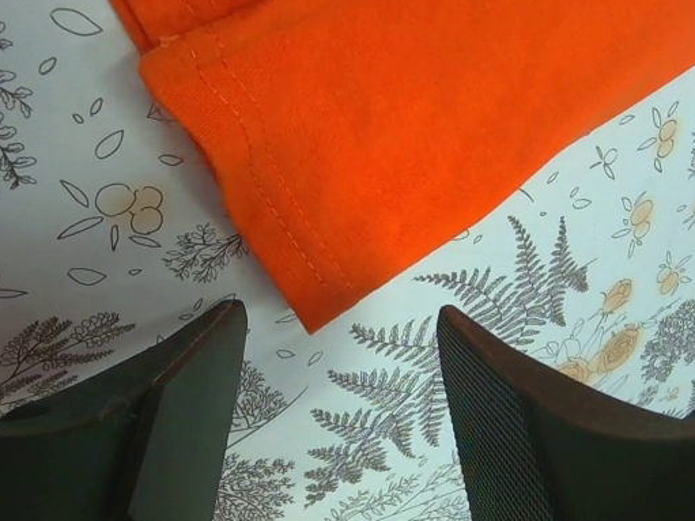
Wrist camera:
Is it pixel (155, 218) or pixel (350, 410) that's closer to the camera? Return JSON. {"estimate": "pixel (155, 218)"}
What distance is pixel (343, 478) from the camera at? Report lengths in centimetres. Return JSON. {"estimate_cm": 22.7}
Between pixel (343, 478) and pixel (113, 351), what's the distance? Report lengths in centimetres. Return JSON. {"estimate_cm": 11.9}
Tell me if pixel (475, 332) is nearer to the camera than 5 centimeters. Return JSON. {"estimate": false}
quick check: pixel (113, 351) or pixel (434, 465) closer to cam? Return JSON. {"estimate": "pixel (113, 351)"}
